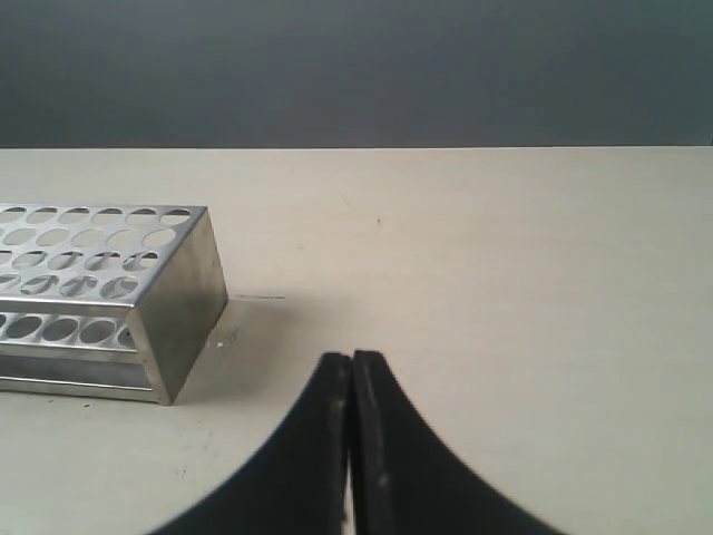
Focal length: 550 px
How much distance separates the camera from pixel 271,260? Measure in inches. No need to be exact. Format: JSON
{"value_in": 19}

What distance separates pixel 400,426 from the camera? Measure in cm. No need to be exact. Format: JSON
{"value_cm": 9}

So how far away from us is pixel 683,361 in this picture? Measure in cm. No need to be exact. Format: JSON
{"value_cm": 36}

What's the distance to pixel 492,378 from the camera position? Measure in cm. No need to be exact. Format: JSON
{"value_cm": 36}

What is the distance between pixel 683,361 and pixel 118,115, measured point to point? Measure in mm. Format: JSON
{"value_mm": 993}

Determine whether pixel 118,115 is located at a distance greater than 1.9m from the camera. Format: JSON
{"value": false}

